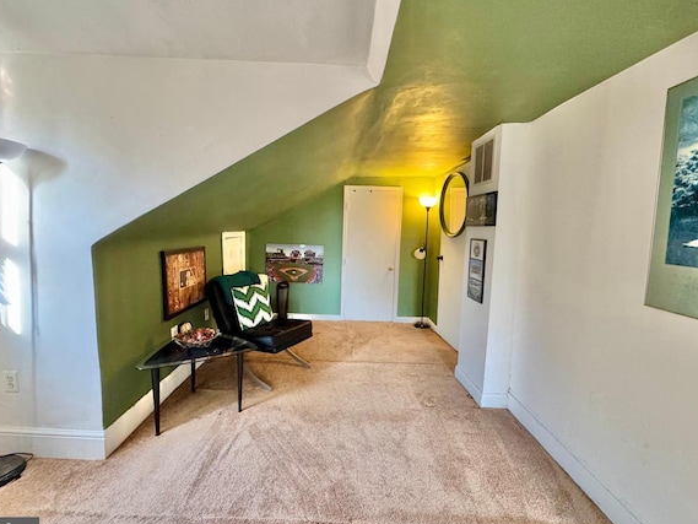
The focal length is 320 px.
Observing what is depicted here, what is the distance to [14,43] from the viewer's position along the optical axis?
1.39m

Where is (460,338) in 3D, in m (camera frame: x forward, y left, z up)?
(2.90, -0.99, -0.68)

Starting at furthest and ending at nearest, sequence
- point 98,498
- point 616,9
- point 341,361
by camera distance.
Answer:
point 341,361
point 98,498
point 616,9

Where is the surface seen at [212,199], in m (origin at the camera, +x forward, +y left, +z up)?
(2.03, 0.90, 0.41)

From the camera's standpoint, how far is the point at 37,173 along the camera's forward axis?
156cm

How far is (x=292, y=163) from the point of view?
225 cm

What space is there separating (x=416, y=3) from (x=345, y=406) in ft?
7.78

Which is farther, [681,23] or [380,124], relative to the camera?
[380,124]

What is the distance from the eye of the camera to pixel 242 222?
3421 mm

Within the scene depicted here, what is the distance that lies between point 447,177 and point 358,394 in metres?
2.52

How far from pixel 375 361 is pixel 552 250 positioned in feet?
6.21

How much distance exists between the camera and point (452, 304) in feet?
12.1

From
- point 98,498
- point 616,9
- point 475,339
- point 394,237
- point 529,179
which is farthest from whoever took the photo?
point 394,237

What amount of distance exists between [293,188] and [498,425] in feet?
8.33

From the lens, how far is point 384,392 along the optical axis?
8.57ft

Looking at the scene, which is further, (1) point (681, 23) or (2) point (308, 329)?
(2) point (308, 329)

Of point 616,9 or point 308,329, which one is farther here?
point 308,329

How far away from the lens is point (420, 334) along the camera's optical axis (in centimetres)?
408

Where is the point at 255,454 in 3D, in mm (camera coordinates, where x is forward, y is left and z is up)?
(1827, 544, -1110)

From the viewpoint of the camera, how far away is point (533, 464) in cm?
188

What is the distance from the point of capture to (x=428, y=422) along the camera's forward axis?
222 cm

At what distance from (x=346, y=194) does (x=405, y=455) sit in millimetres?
3225

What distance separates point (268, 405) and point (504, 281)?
77.6 inches
